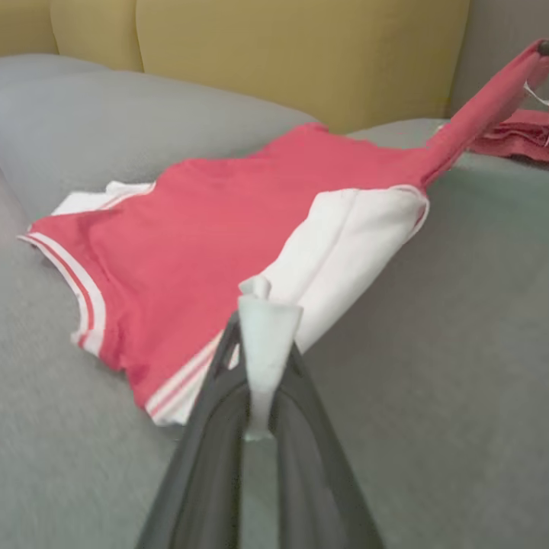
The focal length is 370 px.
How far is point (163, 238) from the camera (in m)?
0.27
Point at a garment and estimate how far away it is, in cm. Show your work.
Pixel: (545, 138)
Edge pixels: (536, 160), (542, 111)
Size in the image = sqrt((542 - 536)^2 + (160 - 111)^2) = 49 px
True size ≈ 5.4 cm
Depth = focal length * true size / size in the image = 370 * 5.4 / 49 = 40.8 cm
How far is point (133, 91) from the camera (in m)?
0.92
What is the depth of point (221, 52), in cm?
102.4
